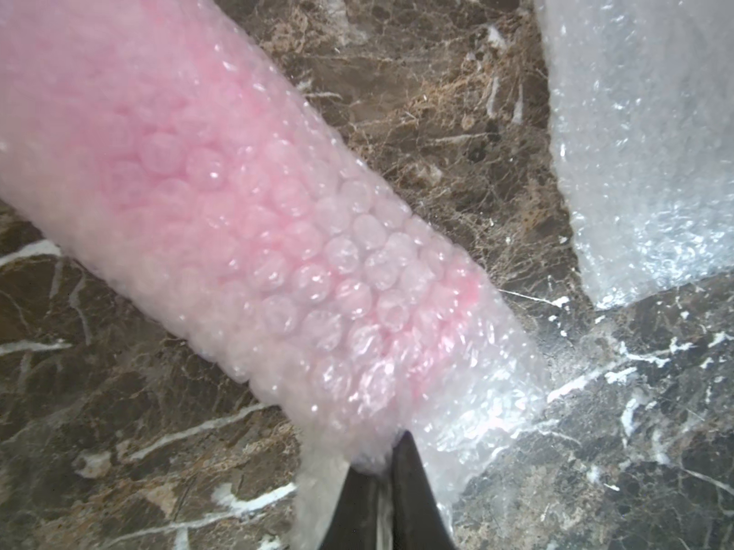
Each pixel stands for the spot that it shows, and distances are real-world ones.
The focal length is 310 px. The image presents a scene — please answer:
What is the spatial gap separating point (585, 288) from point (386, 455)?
6.04 inches

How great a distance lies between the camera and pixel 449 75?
0.177 meters

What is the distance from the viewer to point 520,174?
0.575 ft

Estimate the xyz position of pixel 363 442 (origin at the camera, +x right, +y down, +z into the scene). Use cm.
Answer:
(-0.1, 4.4, 8.7)

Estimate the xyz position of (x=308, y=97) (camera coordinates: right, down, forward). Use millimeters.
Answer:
(-32, -92, 173)

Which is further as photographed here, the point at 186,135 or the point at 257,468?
the point at 257,468

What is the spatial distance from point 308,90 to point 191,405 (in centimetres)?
16.7

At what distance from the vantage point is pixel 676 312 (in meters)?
0.175

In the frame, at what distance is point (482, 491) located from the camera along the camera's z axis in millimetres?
164

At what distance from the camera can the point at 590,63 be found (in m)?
0.160

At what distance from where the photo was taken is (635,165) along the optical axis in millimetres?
164

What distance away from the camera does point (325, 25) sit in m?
0.176

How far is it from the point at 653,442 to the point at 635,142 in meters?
0.162

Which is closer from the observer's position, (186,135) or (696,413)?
(186,135)

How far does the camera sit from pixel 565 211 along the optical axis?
0.573ft
